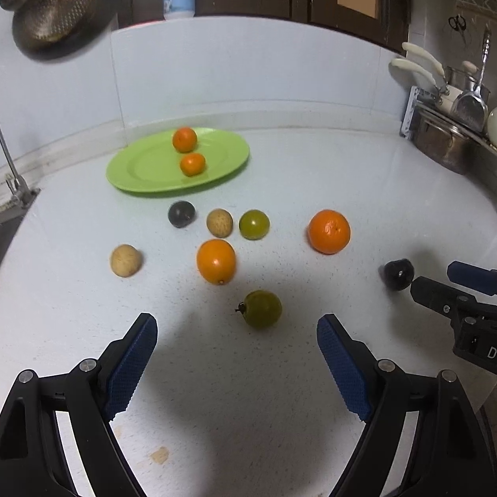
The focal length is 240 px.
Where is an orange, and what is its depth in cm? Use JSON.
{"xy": [328, 229], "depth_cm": 19.8}
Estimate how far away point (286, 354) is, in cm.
15.6
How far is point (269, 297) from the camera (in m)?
0.162
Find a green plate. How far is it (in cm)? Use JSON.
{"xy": [146, 167], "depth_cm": 33.2}
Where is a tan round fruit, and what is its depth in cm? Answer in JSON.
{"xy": [127, 259], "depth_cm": 19.0}
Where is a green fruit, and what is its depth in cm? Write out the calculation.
Position in the image: (260, 309)
Endpoints: (247, 295), (275, 323)
Apparent span = sqrt((275 - 247)^2 + (323 - 295)^2) = 40 px
Actual span ≈ 2.7 cm
Distance from the camera = focal length * actual span / apparent span = 240 * 2.7 / 40 = 16.2 cm
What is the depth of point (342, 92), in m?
0.431
